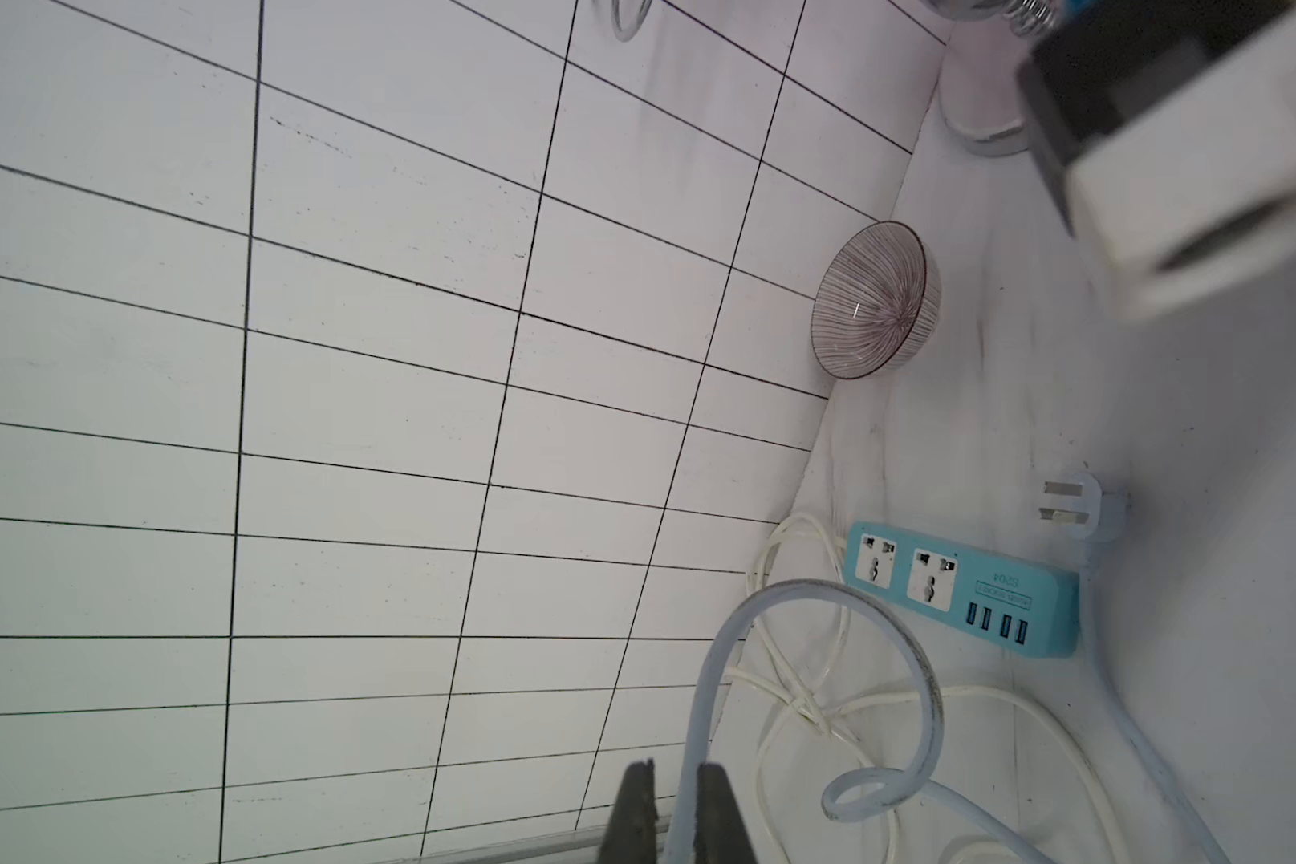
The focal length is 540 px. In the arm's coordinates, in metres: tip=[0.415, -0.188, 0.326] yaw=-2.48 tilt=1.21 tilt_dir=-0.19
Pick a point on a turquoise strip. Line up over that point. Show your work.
Turquoise strip: at (964, 600)
Going straight down, the gripper lands at: (1273, 713)
Gap right in the picture ≈ -0.115 m
Gap up in the picture ≈ 0.057 m
Picture right, in the arm's axes = (cos(yaw), sin(yaw)) = (cos(-2.48), sin(-2.48)) = (-0.789, -0.614)
Picture up, in the arm's axes = (-sin(yaw), cos(yaw)) = (0.614, -0.789)
Move = gap right · picture right + gap up · picture up = -0.115 · (-0.789, -0.614) + 0.057 · (0.614, -0.789) = (0.126, 0.026) m
New position = tip + move = (0.415, -0.188) + (0.126, 0.026) = (0.541, -0.162) m
Length of the move = √(0.126² + 0.026²) = 0.129 m
Already lined up (within 0.02 m)? 0.129 ≥ 0.02, so no
